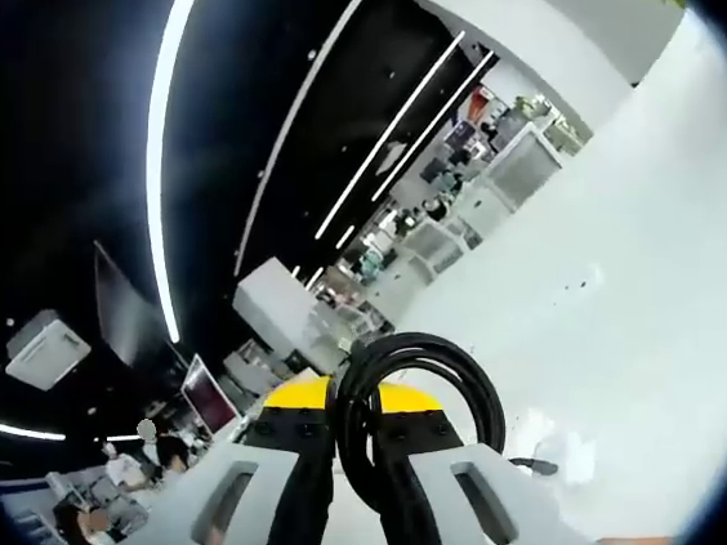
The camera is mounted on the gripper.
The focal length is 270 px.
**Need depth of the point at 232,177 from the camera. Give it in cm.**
From the lens, the point at 232,177 is about 258.9 centimetres away.

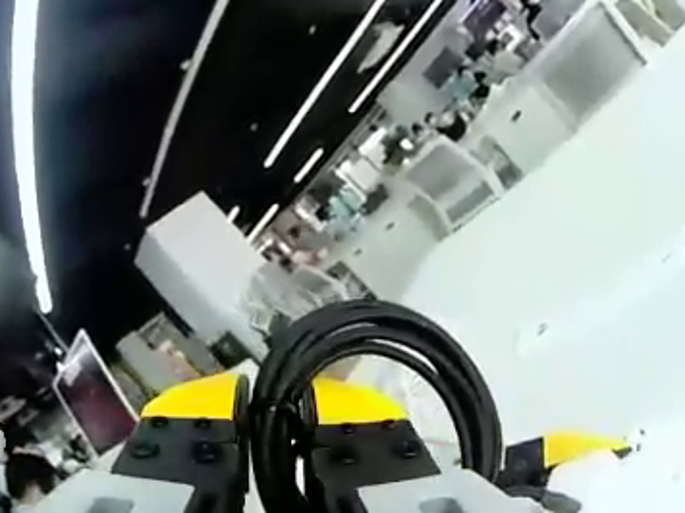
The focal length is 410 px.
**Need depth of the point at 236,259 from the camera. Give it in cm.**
From the lens, the point at 236,259 is about 454.5 centimetres away.

